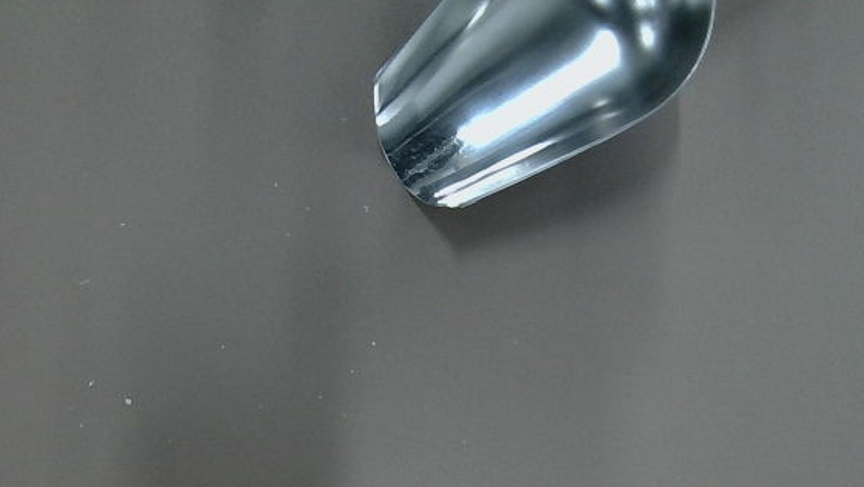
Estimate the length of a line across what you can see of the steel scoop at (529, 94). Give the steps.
Physical size ≈ 12.5 cm
Opposite edges: (375, 94), (672, 94)
Size in pixels = 672 - 375 = 297 px
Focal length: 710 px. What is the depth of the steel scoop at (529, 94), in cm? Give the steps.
Depth = focal length · physical size / size in pixels = 710 · 12.5 / 297 = 29.9 cm
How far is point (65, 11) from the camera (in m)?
0.34
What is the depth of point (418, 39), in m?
0.31
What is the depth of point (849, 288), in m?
0.32
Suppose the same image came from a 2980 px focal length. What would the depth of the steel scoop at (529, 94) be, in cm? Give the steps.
Depth = focal length · physical size / size in pixels = 2980 · 12.5 / 297 = 125.4 cm
